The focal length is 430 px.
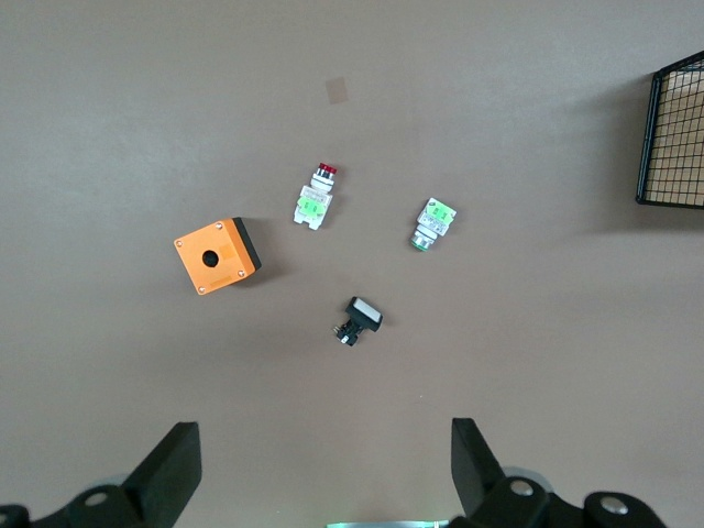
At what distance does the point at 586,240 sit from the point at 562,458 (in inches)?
12.63

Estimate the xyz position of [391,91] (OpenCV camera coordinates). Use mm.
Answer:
(45, -221, 531)

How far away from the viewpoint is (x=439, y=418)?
0.620m

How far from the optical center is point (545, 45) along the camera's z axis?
507 mm

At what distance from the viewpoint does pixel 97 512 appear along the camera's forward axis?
0.099 metres

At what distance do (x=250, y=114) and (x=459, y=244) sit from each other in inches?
12.64

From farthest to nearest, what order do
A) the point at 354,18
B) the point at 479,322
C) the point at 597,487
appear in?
1. the point at 597,487
2. the point at 479,322
3. the point at 354,18

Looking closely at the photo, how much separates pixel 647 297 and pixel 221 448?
0.649m

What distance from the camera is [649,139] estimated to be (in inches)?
20.28

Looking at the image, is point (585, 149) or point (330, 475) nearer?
point (585, 149)

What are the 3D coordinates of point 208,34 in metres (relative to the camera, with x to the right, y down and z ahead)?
(-0.185, -0.295, 0.533)

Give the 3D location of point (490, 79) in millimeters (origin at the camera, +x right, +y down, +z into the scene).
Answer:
(165, -232, 520)

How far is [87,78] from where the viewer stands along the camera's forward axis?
556 mm

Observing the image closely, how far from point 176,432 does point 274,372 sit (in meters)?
0.498

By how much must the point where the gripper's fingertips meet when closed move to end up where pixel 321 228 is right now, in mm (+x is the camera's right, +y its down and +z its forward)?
(-35, -117, 410)

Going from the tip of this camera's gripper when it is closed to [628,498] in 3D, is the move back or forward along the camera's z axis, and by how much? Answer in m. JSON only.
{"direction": "back", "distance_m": 0.068}

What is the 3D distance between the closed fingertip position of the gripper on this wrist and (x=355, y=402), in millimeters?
479

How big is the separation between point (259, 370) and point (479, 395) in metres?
0.320

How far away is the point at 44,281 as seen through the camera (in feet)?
2.040

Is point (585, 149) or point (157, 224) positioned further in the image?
point (157, 224)

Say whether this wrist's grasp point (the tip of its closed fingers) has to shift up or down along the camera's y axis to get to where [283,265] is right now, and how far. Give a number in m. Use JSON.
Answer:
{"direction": "up", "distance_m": 0.067}

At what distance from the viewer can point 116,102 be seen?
1.838 feet

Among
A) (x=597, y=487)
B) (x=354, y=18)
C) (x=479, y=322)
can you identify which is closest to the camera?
(x=354, y=18)

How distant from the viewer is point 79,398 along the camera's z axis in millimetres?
660

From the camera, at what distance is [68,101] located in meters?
0.565

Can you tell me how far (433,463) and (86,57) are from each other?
0.741 meters

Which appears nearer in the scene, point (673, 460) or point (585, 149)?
point (585, 149)
